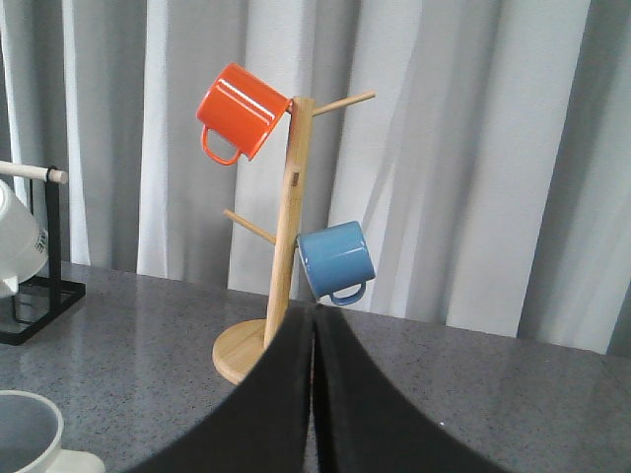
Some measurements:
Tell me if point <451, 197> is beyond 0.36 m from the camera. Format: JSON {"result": true}
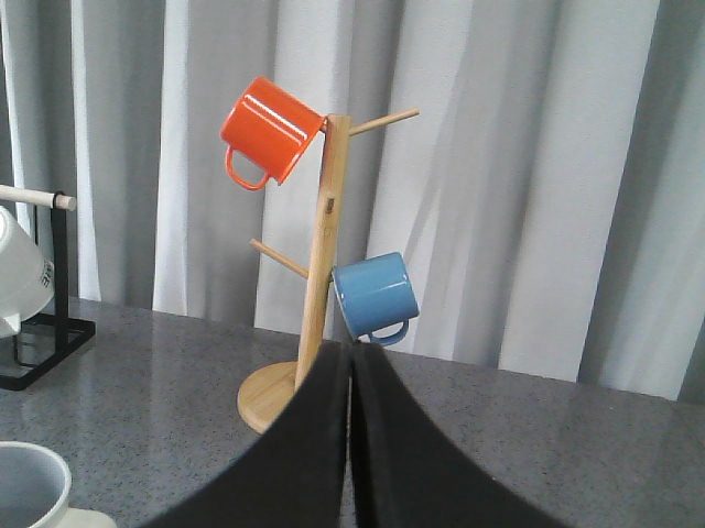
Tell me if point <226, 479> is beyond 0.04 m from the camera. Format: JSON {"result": true}
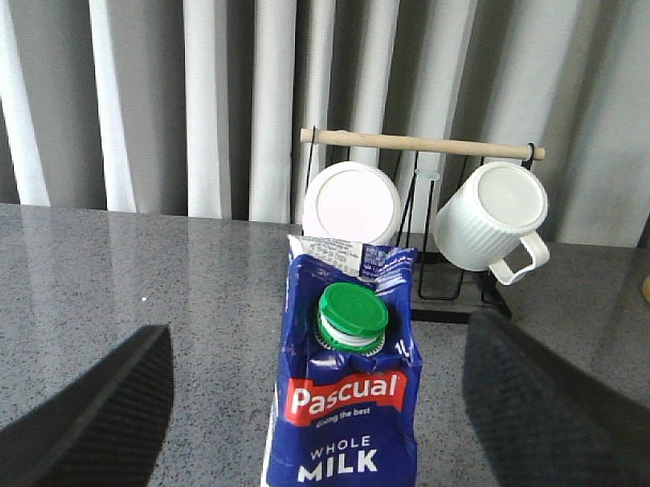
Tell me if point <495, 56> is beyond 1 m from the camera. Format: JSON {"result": false}
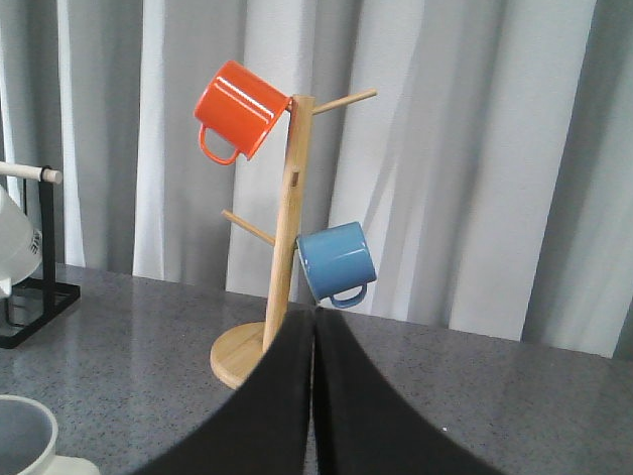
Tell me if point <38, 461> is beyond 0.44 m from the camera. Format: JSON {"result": false}
